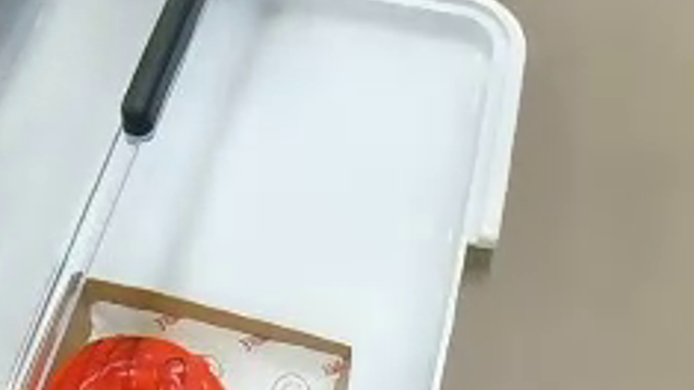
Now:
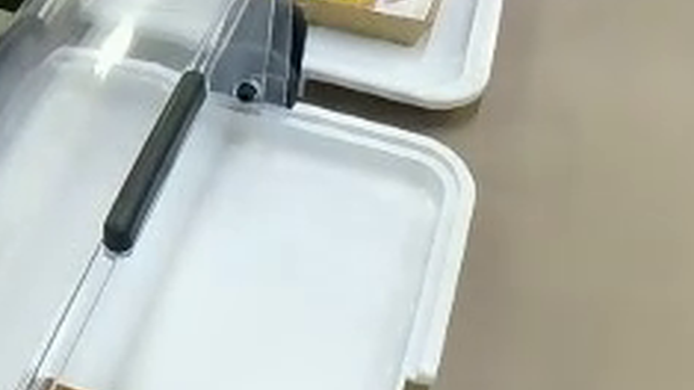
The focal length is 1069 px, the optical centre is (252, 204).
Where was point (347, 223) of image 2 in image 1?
[394, 86]
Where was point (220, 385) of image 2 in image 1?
[275, 266]
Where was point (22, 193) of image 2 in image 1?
[38, 86]
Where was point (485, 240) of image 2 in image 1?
[541, 92]
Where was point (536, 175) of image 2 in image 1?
[588, 21]
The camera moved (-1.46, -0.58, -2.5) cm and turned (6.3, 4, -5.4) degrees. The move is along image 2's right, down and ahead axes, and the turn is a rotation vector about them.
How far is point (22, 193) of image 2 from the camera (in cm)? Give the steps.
Match in image 1: (38, 86)
Lens distortion: small
Corrected for the turn = (38, 86) rotated by (-6.3, -4, 5.4) degrees = (-32, 180)
Disparity in x = -32 − 22 = -54 px
Pixels from centre = -32 − 252 = -284 px
Depth = (focal length × move right − pixels from centre × move ahead) / disparity = (1069 × (-1.46) − (-284) × (-2.5)) / (-54) = (-1560.74 − 710) / (-54) = -2270.74 / (-54) = 42.1 cm
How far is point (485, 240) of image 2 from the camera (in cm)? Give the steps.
Match in image 1: (541, 92)
Lens distortion: too large to triangulate
Depth ≈ 66.1 cm
